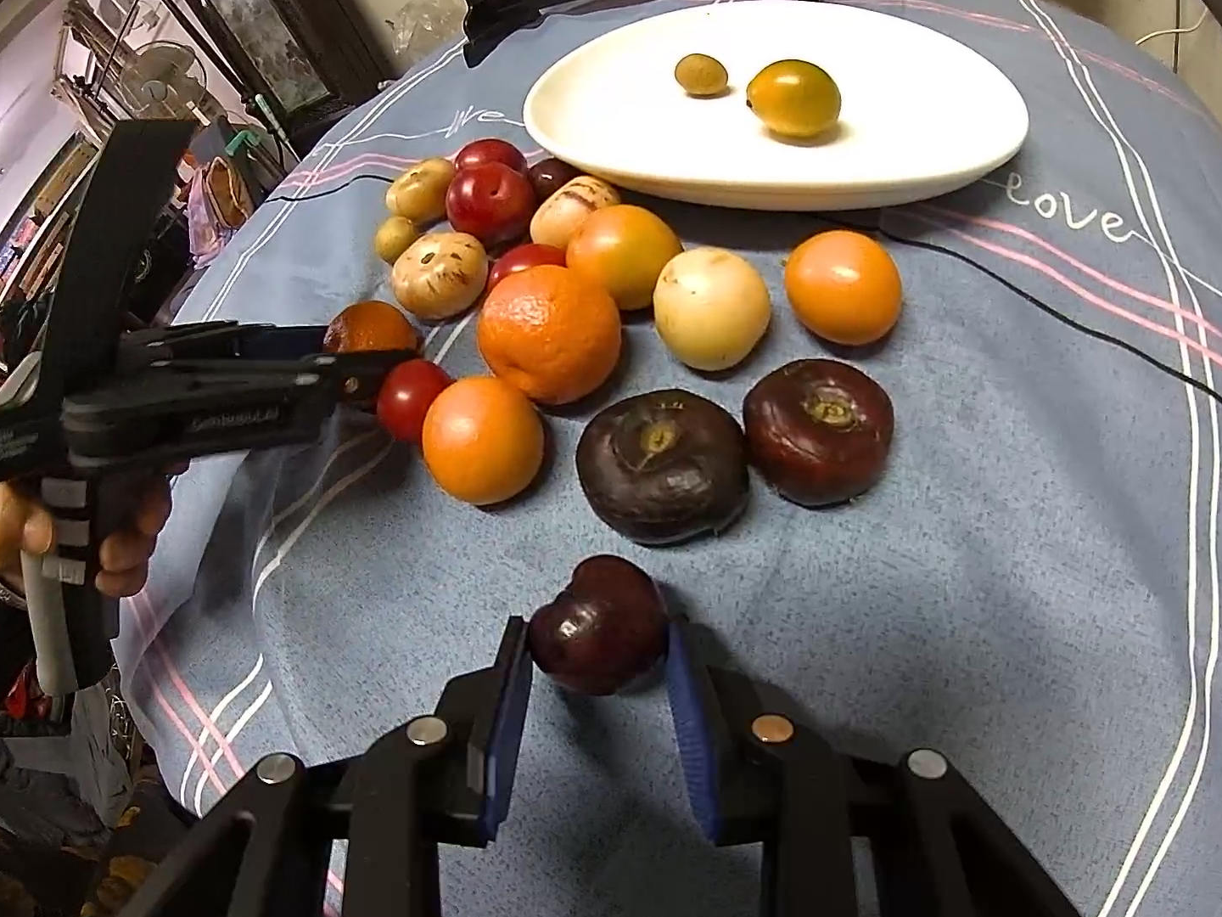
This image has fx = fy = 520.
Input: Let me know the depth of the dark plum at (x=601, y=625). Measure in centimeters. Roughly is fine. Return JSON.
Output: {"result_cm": 11}
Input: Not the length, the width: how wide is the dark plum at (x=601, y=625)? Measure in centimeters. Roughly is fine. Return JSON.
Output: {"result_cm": 3}
